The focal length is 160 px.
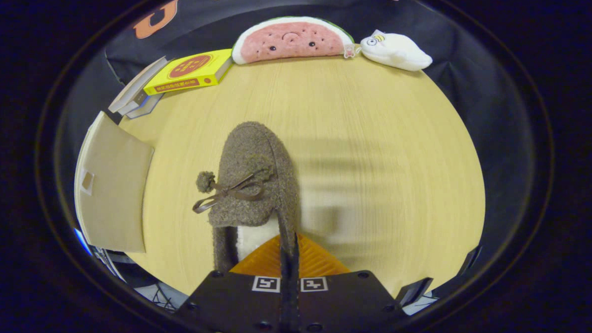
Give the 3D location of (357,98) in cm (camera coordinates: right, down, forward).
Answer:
(11.5, -14.5, 25.5)

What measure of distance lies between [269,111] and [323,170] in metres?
0.14

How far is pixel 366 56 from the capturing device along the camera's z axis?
0.29m

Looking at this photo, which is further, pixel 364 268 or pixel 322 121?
pixel 322 121

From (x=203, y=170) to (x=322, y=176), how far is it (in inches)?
6.58

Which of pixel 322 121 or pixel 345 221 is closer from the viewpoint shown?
pixel 345 221

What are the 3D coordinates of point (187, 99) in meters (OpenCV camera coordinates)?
(-0.273, -0.192, 0.297)

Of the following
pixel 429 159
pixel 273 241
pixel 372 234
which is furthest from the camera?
pixel 429 159

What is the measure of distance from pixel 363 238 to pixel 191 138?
0.32 m

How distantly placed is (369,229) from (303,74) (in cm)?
34.7

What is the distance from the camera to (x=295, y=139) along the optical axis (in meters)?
0.22

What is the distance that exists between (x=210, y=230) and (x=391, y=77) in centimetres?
50.8

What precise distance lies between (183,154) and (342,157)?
0.25 metres

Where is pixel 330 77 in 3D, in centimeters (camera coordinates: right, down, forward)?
(7.3, -21.8, 28.6)

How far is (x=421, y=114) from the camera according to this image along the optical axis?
0.24 m

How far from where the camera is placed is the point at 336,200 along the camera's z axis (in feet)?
0.59

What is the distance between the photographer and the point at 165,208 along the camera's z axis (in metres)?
0.18

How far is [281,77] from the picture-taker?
11.59 inches

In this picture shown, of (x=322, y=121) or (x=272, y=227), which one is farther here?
(x=322, y=121)

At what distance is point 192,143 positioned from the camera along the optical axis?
0.758 feet

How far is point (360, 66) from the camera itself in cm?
30.5

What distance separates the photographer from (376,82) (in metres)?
0.28

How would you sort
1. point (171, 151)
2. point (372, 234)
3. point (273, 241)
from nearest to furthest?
point (273, 241), point (372, 234), point (171, 151)
